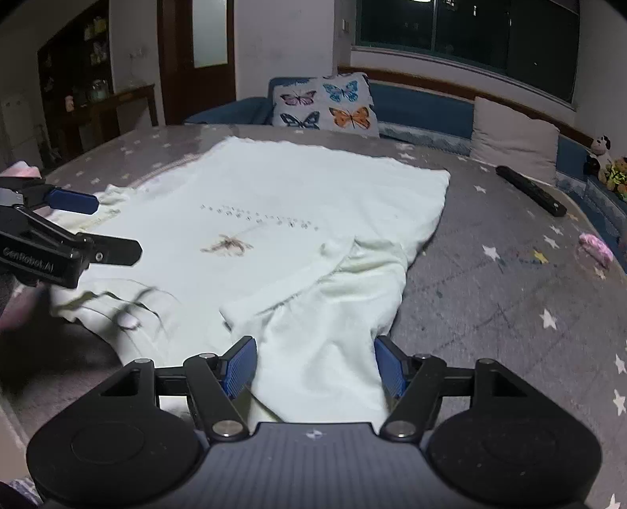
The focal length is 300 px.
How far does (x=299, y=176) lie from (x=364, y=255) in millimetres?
196

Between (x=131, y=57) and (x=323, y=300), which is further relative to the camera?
(x=131, y=57)

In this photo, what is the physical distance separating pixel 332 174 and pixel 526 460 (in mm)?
385

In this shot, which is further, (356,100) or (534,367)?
(356,100)

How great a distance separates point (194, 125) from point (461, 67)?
2246 mm

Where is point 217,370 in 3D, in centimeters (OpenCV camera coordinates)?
(-3.2, 3.9, 9.0)

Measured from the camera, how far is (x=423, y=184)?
0.370 meters

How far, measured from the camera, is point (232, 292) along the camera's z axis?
21.0cm

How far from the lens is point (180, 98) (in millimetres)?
2428

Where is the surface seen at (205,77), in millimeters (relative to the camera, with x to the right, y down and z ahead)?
(-982, -1643, 2225)

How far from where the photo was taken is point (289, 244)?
258 mm

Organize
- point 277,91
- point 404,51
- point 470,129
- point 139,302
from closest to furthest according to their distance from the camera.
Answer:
1. point 139,302
2. point 470,129
3. point 277,91
4. point 404,51

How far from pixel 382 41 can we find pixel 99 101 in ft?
8.170

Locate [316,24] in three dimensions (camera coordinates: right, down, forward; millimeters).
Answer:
(17, -1622, 1599)

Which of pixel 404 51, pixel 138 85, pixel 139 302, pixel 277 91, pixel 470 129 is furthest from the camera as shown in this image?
pixel 138 85

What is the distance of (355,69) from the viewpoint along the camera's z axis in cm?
201.0

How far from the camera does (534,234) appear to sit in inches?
11.93

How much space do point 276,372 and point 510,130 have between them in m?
1.865

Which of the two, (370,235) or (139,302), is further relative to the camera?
(370,235)

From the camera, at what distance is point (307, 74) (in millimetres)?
1857

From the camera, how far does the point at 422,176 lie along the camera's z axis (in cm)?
39.2

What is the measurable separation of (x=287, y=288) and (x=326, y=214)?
12.5cm

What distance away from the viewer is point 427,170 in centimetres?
41.3
